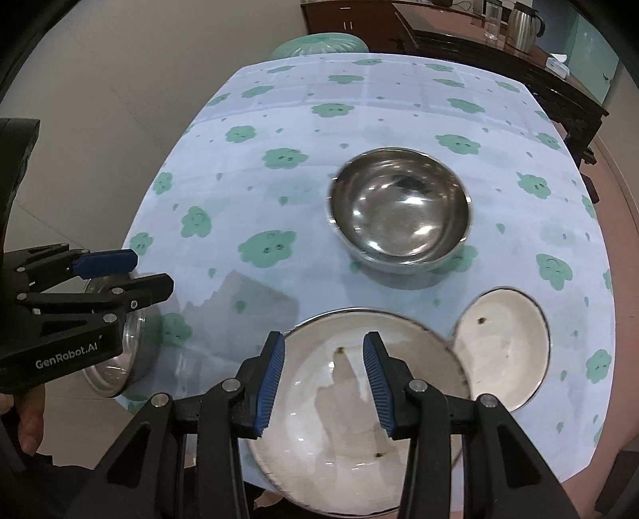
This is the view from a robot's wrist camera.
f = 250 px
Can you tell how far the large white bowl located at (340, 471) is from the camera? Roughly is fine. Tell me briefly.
About 18 cm from the camera.
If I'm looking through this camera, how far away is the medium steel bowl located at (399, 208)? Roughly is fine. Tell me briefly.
It's roughly 22 cm from the lens.
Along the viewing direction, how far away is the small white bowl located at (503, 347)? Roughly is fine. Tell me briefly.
The camera is 19 cm from the small white bowl located at (503, 347).
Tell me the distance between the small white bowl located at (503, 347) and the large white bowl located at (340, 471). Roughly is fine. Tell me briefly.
Around 20 cm, point to point.
